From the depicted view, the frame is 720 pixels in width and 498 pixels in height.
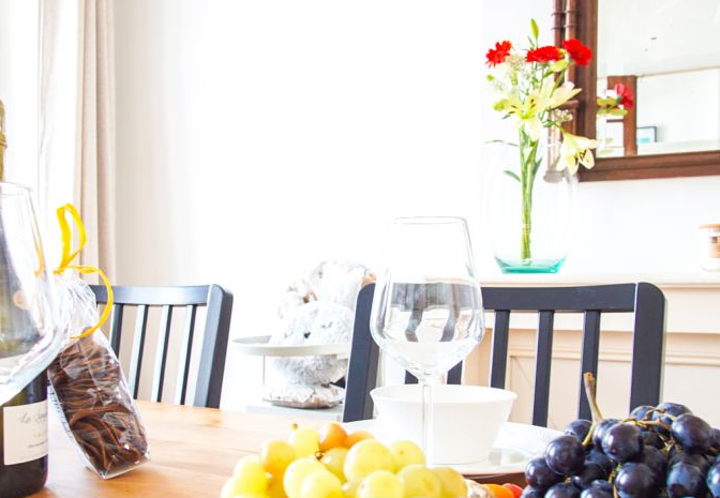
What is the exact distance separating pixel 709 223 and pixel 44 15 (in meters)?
2.78

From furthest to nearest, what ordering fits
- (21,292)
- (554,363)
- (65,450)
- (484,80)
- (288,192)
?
(288,192) → (484,80) → (554,363) → (65,450) → (21,292)

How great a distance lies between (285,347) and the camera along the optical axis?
92.6 inches

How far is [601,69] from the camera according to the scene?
99.8 inches

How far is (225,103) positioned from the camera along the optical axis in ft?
11.4

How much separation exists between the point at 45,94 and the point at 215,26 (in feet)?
2.63

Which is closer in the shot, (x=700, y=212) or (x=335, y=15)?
(x=700, y=212)

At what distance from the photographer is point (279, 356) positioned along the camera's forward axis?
242 centimetres

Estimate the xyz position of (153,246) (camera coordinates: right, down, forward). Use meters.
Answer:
(-0.98, 0.00, 3.61)

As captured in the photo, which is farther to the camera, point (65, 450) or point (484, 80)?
point (484, 80)

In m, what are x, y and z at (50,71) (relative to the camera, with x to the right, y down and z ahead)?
(-1.34, -0.76, 3.39)

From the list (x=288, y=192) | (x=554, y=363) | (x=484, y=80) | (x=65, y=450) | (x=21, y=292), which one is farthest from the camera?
(x=288, y=192)

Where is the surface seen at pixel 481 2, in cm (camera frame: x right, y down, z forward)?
(42, -84, 278)

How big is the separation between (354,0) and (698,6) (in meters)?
1.30

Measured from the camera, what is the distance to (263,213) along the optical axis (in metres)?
3.31

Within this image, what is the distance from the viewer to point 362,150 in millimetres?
3096

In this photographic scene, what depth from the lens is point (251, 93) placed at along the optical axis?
340 cm

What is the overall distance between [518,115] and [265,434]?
4.97 feet

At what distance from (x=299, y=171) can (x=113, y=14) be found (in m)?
1.27

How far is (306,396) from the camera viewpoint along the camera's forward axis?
2405mm

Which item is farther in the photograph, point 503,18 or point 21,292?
point 503,18

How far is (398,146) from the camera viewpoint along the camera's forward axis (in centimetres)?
301

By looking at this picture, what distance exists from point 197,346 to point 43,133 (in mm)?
1150
